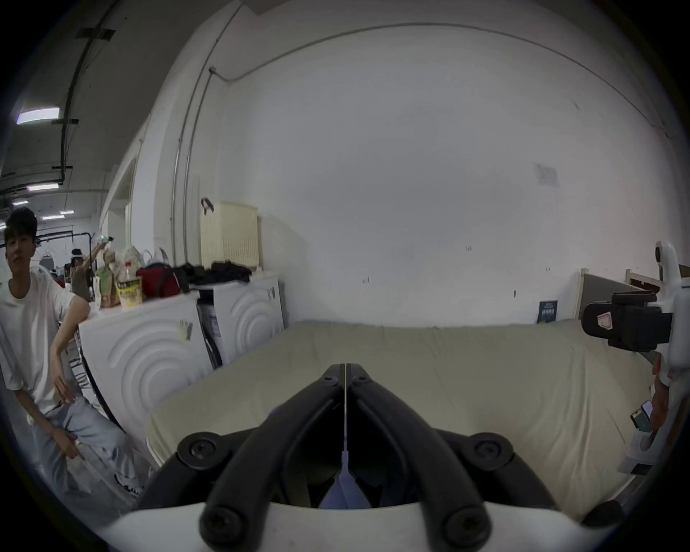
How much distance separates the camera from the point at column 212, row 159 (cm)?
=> About 155.6 centimetres.
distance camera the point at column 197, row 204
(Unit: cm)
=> About 148.0 centimetres.
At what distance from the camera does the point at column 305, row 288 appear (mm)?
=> About 1467 millimetres.
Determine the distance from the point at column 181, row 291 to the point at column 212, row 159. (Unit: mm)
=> About 1639 millimetres.
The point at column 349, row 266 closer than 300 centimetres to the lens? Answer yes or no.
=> Yes.
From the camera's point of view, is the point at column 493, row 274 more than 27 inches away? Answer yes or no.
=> Yes.
